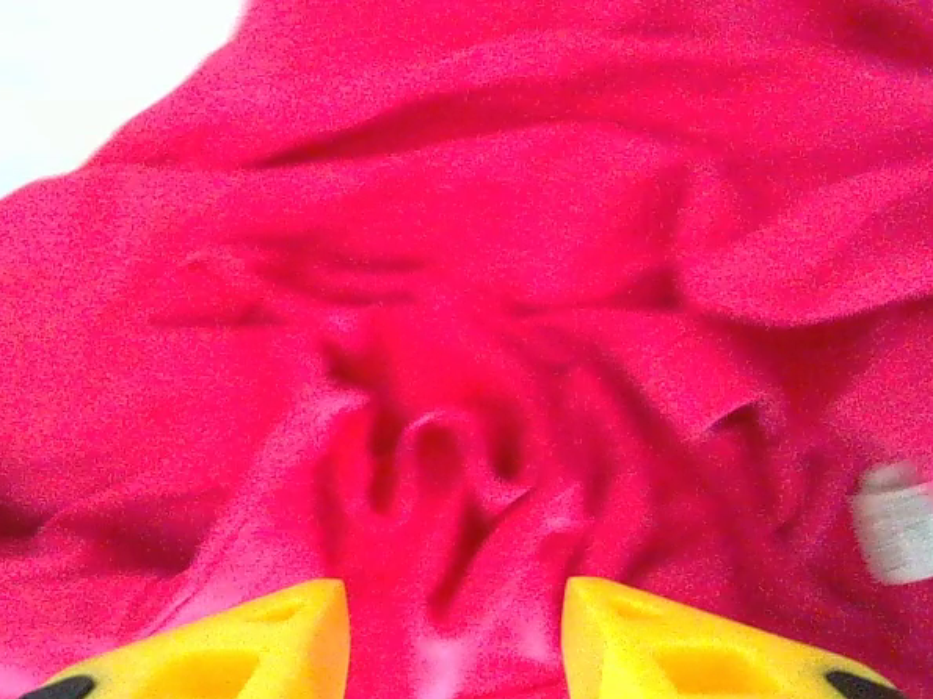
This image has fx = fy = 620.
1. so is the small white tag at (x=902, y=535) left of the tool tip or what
no
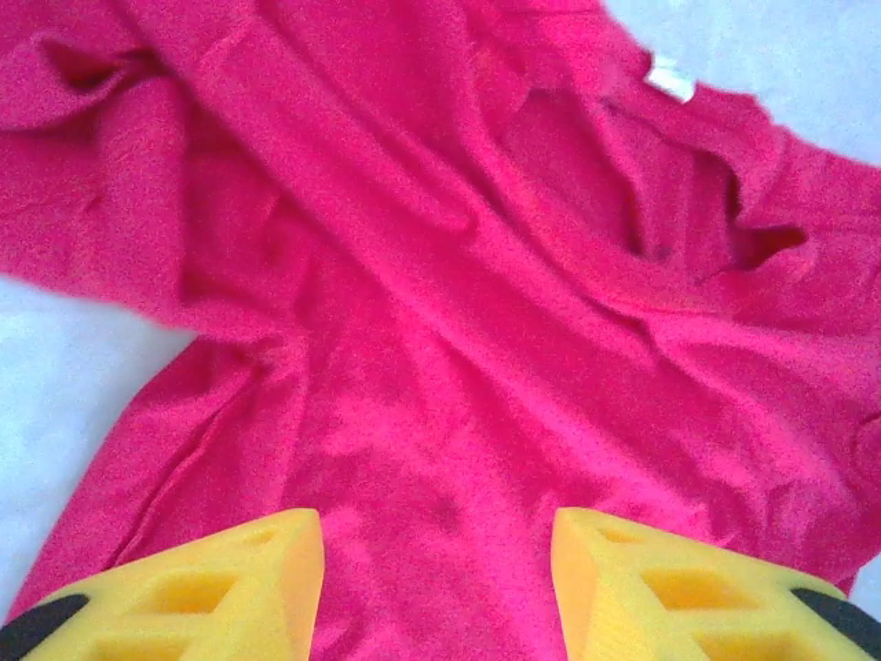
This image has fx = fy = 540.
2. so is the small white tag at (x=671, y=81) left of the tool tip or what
no
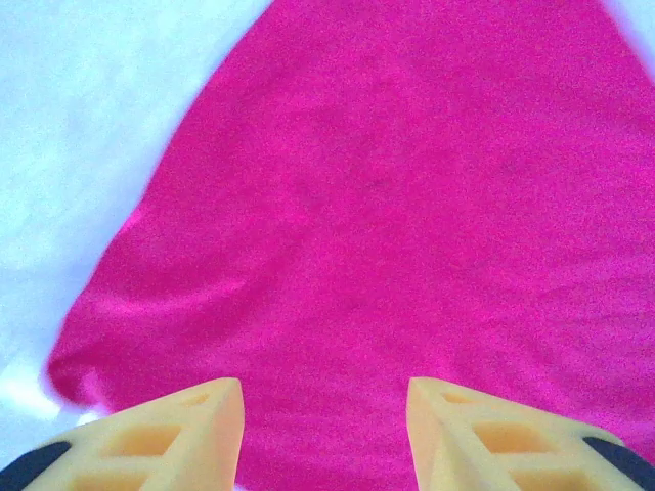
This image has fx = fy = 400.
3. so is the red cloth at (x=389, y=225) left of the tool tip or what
no
